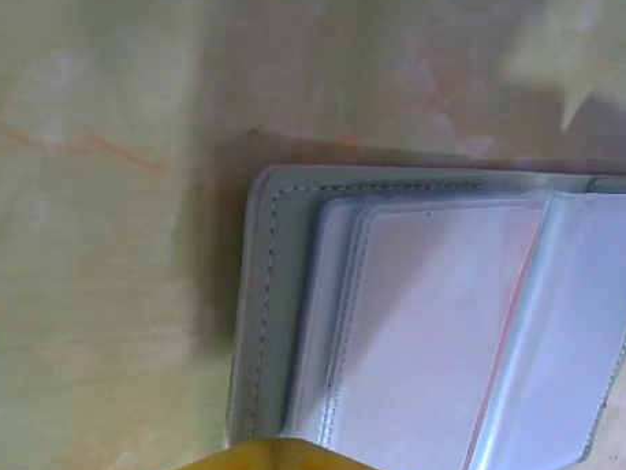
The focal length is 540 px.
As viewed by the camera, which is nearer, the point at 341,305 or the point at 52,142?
the point at 52,142

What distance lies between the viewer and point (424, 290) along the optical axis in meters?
0.11

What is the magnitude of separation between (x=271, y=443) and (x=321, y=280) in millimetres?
28

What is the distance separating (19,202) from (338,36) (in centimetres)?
5.5

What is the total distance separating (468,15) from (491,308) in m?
0.06

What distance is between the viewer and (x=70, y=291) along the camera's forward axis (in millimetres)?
73

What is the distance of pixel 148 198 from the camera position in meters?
0.08

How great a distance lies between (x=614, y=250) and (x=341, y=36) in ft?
0.37

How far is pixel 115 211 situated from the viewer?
0.07 m

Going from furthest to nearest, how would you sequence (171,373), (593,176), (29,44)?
(593,176) → (171,373) → (29,44)

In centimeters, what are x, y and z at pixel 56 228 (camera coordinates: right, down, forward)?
(-3.4, -0.1, 6.9)

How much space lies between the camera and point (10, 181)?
2.53 inches

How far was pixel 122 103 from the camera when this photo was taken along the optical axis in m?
0.07

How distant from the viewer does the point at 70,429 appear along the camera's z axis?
0.08 m

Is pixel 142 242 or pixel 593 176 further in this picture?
pixel 593 176

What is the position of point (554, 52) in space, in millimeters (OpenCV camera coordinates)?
(53, -40, 125)

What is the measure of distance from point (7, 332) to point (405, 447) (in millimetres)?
89

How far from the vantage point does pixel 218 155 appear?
81mm

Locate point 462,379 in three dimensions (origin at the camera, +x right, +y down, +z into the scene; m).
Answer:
(0.035, 0.034, 0.128)

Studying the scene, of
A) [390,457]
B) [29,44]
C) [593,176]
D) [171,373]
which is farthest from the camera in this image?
[593,176]

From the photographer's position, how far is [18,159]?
0.06 m

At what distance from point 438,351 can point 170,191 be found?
0.232 feet

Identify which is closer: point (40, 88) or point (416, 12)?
point (40, 88)
